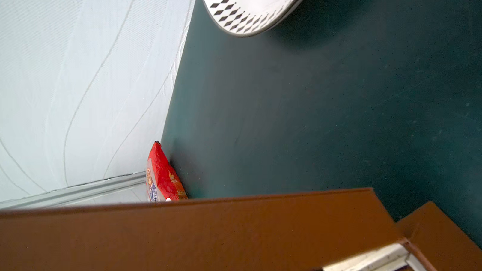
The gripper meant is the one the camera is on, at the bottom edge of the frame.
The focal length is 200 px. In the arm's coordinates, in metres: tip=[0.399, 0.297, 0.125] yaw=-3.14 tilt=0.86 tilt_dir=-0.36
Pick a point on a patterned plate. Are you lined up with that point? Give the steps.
Patterned plate: pixel (248, 1)
Where the gripper would land if lowered vertically: (369, 195)
Gap right in the picture ≈ -0.140 m
Gap up in the picture ≈ 0.175 m
Picture right, in the arm's axes = (cos(yaw), sin(yaw)) = (cos(-3.14), sin(-3.14)) = (-1.000, -0.002)
Picture up, in the arm's axes = (-sin(yaw), cos(yaw)) = (0.002, -1.000)
Move = gap right · picture right + gap up · picture up = -0.140 · (-1.000, -0.002) + 0.175 · (0.002, -1.000) = (0.140, -0.175) m
Goal = tip + move = (0.399, 0.297) + (0.140, -0.175) = (0.539, 0.122) m
Distance to move = √(0.140² + (-0.175)²) = 0.224 m
Lined up (within 0.02 m)? 0.224 ≥ 0.02, so no
